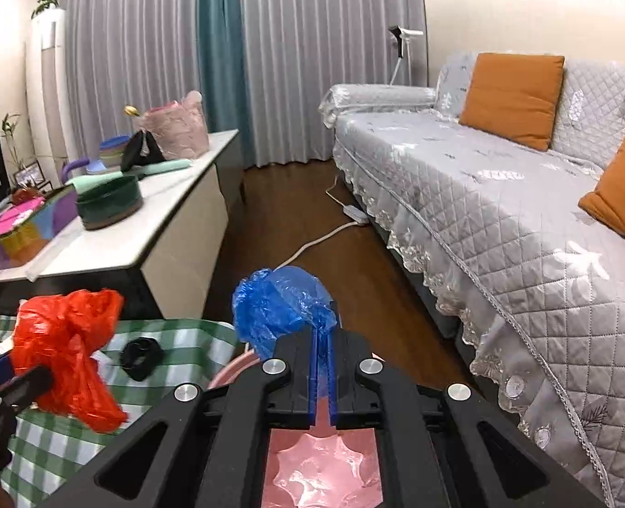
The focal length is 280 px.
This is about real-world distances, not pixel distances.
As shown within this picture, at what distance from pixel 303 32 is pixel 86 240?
78.53 inches

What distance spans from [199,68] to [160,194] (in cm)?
166.1

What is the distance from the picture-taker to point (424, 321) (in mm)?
718

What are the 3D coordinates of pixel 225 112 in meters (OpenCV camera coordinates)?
(-0.627, -1.000, 1.778)

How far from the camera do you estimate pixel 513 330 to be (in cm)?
33.8

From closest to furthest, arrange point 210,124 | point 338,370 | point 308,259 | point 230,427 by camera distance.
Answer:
point 230,427 → point 338,370 → point 308,259 → point 210,124

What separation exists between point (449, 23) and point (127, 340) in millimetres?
2245

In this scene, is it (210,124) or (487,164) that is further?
(210,124)

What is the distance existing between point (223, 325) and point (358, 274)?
0.61m

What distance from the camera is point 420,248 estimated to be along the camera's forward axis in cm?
64.2

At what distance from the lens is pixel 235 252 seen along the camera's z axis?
1095 mm

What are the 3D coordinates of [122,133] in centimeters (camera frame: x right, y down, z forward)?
(-152.1, -93.8, 172.7)

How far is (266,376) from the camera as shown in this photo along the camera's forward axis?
0.244 ft

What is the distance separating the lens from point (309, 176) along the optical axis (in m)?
1.84

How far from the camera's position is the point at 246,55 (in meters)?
1.61

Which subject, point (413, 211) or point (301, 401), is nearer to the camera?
point (301, 401)

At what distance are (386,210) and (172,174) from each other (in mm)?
637

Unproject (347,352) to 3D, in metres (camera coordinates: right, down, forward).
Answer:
(0.011, 0.033, 0.090)

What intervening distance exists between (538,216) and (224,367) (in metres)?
0.49

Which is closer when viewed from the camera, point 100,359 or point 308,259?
point 100,359

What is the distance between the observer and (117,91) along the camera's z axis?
5.049ft

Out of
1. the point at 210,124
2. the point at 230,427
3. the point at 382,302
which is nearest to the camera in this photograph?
the point at 230,427

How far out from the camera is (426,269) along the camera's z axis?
0.61 metres
